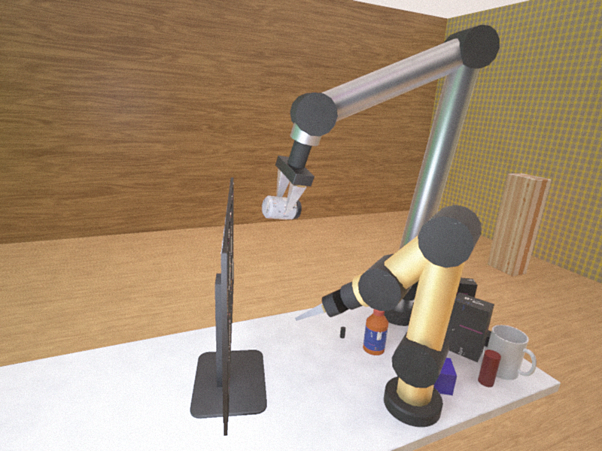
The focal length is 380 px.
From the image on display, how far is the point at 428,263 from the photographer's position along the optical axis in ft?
2.436

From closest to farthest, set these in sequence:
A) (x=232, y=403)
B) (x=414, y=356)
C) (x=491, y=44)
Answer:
(x=414, y=356), (x=232, y=403), (x=491, y=44)

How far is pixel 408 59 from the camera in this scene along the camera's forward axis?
0.961 metres

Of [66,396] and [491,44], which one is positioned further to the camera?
[491,44]

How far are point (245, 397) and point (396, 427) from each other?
1.119 feet

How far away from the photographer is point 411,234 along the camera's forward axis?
3.727 feet

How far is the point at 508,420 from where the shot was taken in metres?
1.812

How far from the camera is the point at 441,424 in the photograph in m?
0.830

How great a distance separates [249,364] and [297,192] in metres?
0.466

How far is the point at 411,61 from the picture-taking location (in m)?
0.954

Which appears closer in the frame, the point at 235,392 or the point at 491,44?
the point at 235,392

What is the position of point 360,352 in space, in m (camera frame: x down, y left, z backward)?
(0.357, -0.168, -1.056)

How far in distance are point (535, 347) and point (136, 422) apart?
2470 mm

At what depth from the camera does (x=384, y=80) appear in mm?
939

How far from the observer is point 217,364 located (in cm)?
86.4

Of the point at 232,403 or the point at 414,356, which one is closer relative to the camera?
the point at 414,356

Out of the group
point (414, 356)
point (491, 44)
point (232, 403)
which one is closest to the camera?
point (414, 356)

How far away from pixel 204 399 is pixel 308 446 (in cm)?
25.6

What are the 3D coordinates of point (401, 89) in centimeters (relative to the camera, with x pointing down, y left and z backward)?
(-35.1, -25.8, -96.3)

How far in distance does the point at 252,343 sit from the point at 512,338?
0.715 metres

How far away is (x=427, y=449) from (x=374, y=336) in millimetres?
970

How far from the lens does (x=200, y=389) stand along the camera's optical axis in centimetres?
87.4

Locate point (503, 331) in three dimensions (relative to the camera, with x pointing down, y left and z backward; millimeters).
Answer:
(290, -555, -1028)
